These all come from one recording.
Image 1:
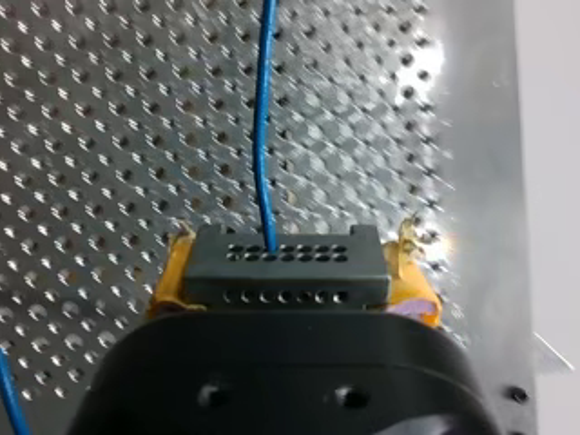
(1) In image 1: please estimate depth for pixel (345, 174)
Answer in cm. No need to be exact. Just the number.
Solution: 34
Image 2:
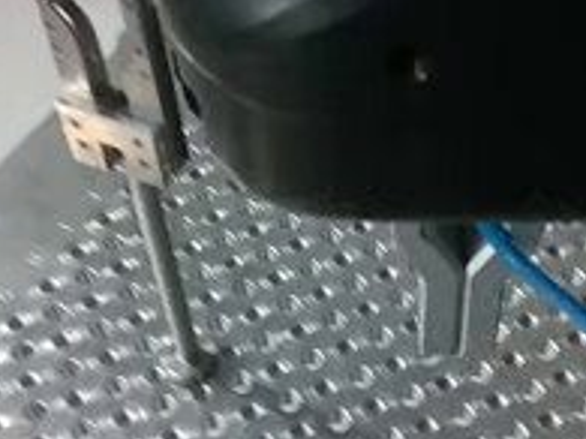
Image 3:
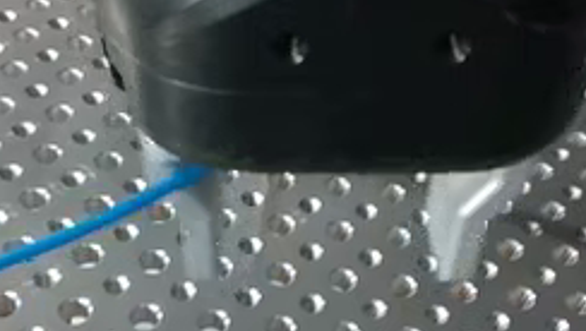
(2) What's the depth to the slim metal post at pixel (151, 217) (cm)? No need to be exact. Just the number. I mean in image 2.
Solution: 28
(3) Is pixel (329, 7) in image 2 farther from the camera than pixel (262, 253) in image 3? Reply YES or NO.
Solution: NO
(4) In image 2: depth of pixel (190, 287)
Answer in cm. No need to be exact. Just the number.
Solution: 37
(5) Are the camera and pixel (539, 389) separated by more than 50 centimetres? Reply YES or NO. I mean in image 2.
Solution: NO
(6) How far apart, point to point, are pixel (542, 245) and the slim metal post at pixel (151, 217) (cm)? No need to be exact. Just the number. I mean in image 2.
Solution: 18
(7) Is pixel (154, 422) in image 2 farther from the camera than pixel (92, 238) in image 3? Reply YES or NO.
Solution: YES
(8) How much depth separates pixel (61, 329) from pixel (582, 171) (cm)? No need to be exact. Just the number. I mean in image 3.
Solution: 8
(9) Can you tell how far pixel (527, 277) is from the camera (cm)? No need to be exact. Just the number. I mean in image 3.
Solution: 25
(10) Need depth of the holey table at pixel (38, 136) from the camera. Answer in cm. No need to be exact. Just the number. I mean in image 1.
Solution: 33
